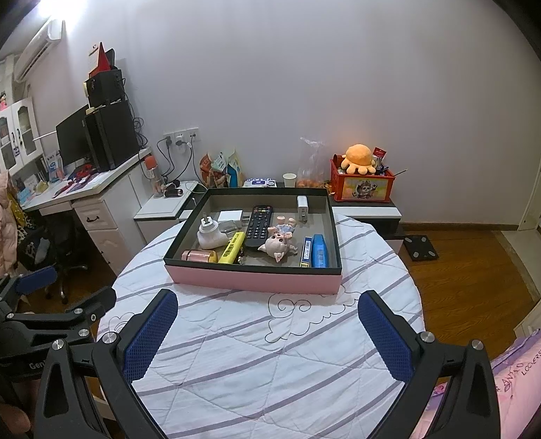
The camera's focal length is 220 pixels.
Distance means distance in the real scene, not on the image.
How far are point 283,158 and point 295,313 from each other? Roughly is fine. 1.07 metres
Is point 295,313 set back farther from the camera than point 132,217? Write 1 for yes and 0 for no. 0
If I drew a straight line from point 327,93 to point 187,273, how long would it be? Roughly is fine. 1.12 metres
Estimate how far from the lens point 300,327 is. Roughly is fine. 0.27 metres
What's the range from the camera to point 283,158? Roughly is fine. 1.24 metres
